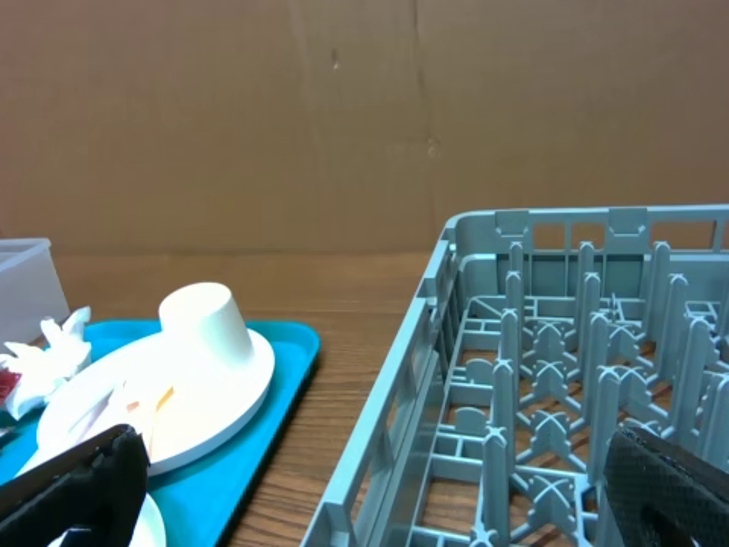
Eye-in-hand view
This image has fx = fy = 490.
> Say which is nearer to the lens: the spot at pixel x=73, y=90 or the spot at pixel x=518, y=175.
the spot at pixel x=518, y=175
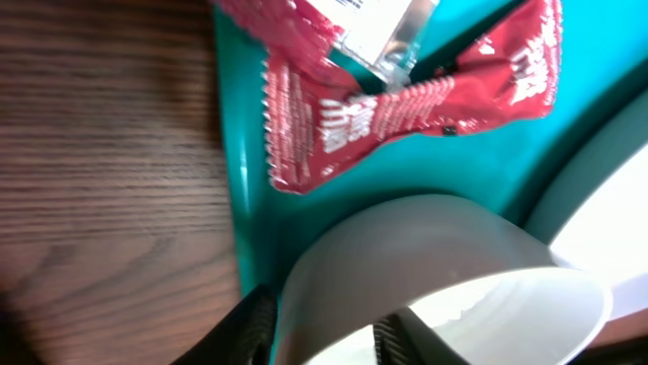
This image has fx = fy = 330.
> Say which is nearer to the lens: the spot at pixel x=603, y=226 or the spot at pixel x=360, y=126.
the spot at pixel x=360, y=126
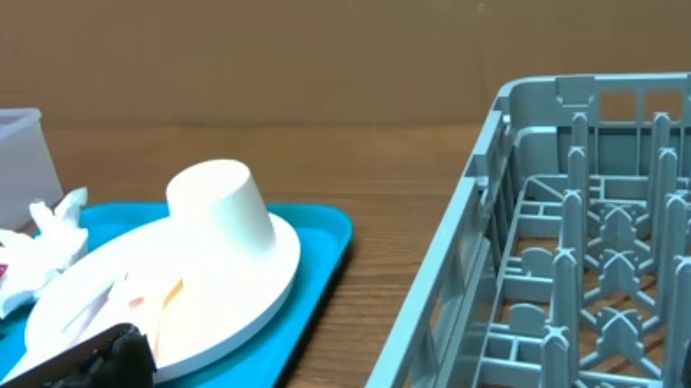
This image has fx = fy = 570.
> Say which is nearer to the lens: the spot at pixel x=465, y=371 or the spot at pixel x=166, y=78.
the spot at pixel x=465, y=371
